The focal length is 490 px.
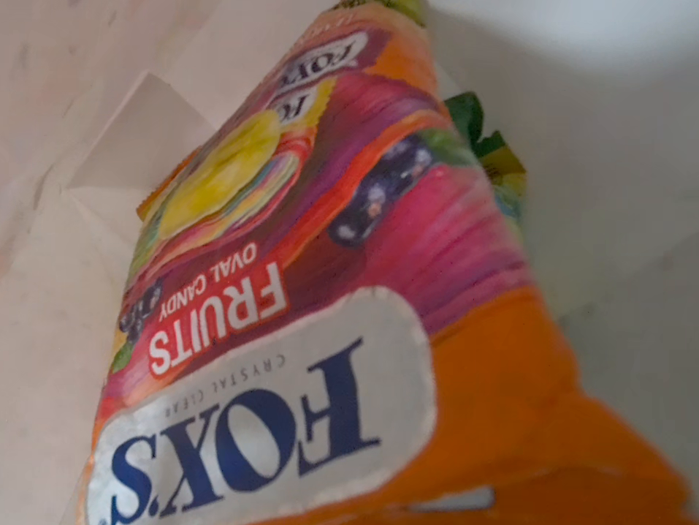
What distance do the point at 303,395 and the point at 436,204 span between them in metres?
0.040

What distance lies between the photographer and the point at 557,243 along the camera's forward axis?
17.8cm

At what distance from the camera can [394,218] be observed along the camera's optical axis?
0.099 m

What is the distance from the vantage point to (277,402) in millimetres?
93

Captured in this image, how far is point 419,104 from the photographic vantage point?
11.2 cm

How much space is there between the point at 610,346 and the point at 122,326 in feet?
0.457

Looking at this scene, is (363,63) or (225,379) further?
(363,63)

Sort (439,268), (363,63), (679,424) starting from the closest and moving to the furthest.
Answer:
1. (439,268)
2. (363,63)
3. (679,424)

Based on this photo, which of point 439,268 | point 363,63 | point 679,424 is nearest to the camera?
point 439,268

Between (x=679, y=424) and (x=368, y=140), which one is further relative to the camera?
(x=679, y=424)

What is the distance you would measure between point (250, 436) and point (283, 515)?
1.5 cm

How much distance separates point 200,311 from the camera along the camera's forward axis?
0.109 meters

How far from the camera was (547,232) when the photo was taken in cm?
18.0

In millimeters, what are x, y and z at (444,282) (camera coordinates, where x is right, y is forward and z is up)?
(15, 91, -4)

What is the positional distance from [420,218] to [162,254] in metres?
0.067

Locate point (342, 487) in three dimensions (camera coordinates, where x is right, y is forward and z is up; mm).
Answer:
(-2, 84, -36)

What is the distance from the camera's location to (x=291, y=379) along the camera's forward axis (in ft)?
0.309

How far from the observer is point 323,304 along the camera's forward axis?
9.8cm

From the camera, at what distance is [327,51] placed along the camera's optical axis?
13.1 cm

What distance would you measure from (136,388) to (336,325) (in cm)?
5.3

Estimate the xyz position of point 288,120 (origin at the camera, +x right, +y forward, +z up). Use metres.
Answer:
(-0.016, 0.123, 0.032)

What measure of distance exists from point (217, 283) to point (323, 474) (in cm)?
4.6

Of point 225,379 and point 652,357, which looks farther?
point 652,357
